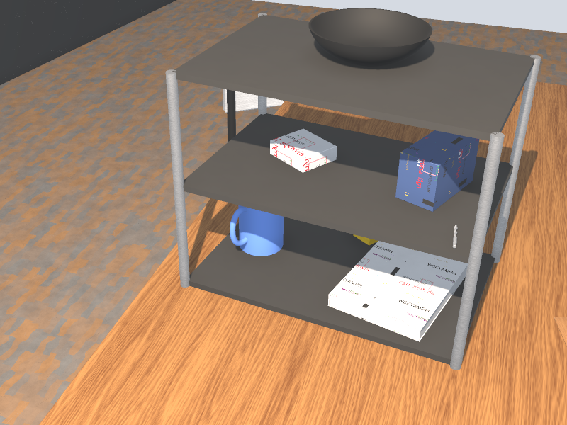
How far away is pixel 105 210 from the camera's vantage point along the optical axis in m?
3.104

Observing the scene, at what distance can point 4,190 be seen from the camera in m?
3.226

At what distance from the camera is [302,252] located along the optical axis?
4.463 ft

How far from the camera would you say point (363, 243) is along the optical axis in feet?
4.555

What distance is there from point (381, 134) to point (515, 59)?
2.168ft

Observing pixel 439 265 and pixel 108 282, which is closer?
pixel 439 265

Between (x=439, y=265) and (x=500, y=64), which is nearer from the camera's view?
(x=500, y=64)

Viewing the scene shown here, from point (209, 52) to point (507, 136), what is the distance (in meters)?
0.912

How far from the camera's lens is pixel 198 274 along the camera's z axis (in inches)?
51.16

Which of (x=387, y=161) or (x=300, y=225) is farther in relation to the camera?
(x=300, y=225)

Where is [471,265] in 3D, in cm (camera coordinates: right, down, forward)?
(25.5, 7.1, 102.6)

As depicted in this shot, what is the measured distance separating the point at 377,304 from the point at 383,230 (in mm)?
165

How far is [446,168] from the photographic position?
1110 millimetres

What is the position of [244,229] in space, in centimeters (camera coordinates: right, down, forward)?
(-6.8, 3.1, 133.3)

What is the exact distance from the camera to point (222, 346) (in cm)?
116.2

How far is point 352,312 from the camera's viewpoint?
1.212 m

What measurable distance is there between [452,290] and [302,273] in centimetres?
25.4
